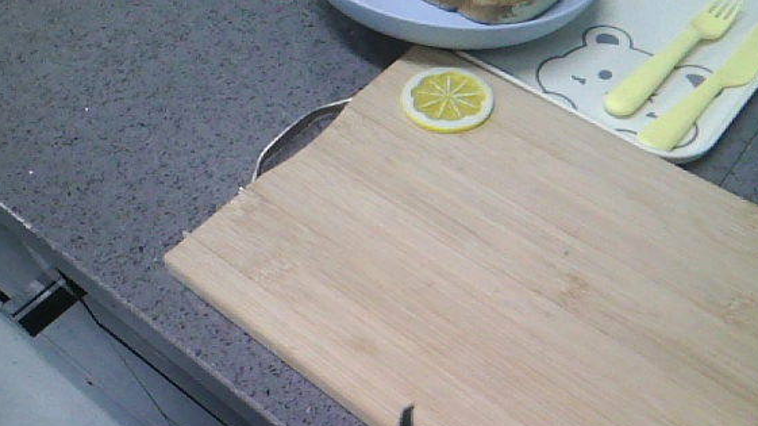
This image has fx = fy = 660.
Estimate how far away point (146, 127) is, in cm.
43.4
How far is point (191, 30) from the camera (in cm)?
48.7
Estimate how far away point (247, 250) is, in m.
0.365
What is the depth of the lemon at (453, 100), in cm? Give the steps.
True size ≈ 5.7 cm
Edges: (401, 100), (492, 100)
Size in pixels = 492 - 401 = 91 px
Distance from the camera = focal length * true size / size in pixels = 660 * 5.7 / 91 = 41.3 cm
